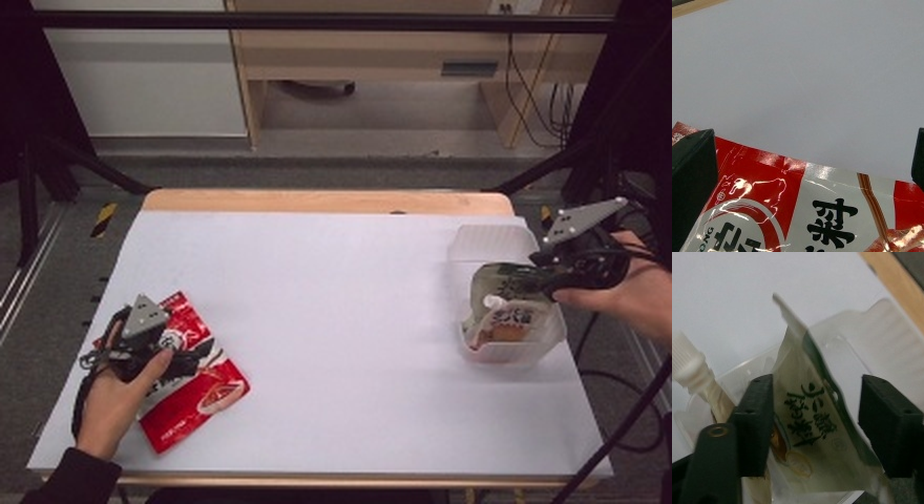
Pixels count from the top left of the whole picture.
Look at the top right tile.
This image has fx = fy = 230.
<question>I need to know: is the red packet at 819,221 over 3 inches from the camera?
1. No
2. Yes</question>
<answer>2</answer>
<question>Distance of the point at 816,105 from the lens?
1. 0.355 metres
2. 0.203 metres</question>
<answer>2</answer>
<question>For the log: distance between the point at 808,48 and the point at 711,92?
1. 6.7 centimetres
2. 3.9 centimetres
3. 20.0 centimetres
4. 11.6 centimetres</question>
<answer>4</answer>
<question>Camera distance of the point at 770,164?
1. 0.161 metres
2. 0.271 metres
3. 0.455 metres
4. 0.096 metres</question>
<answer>1</answer>
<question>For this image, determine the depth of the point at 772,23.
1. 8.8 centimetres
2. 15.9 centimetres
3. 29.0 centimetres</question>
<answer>3</answer>
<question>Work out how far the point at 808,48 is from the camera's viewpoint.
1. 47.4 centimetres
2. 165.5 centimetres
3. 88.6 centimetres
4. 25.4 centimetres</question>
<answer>4</answer>
